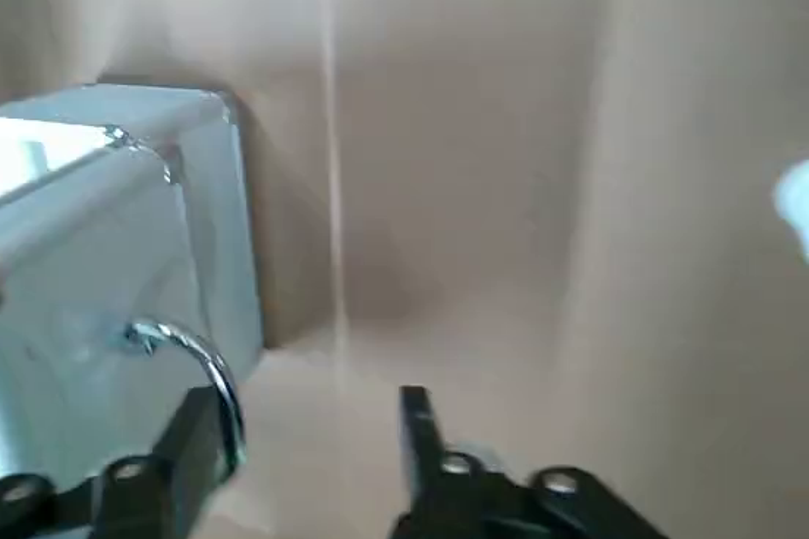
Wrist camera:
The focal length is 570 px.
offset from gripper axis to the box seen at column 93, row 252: 11 cm to the left and 2 cm up
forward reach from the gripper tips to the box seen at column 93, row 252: 12 cm
